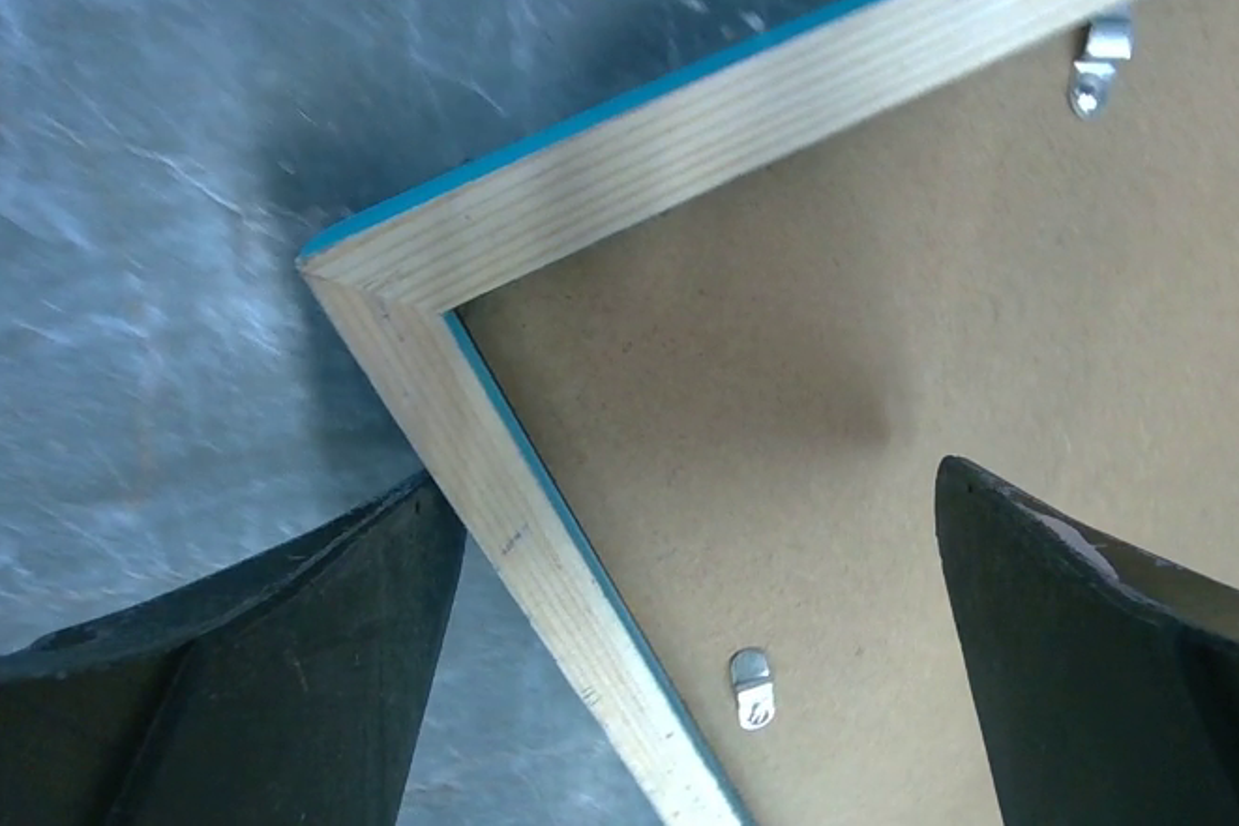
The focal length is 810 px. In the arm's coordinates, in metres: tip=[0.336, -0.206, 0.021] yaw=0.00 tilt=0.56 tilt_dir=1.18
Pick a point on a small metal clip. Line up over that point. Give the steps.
Small metal clip: at (746, 665)
Where the gripper would land: (689, 462)
Gap right in the picture ≈ 0.012 m
Gap up in the picture ≈ -0.053 m
Picture right, in the arm's axes = (cos(yaw), sin(yaw)) = (cos(0.00), sin(0.00)) = (1.000, 0.000)
Picture up, in the arm's axes = (-sin(yaw), cos(yaw)) = (0.000, 1.000)
Move = gap right × picture right + gap up × picture up = 0.012 × (1.000, 0.000) + (-0.053) × (0.000, 1.000) = (0.012, -0.053) m
New position = tip + move = (0.336, -0.206) + (0.012, -0.053) = (0.348, -0.259) m
Distance to move = √(0.012² + (-0.053)²) = 0.054 m
Lined up already (within 0.02 m)? 0.054 ≥ 0.02, so no
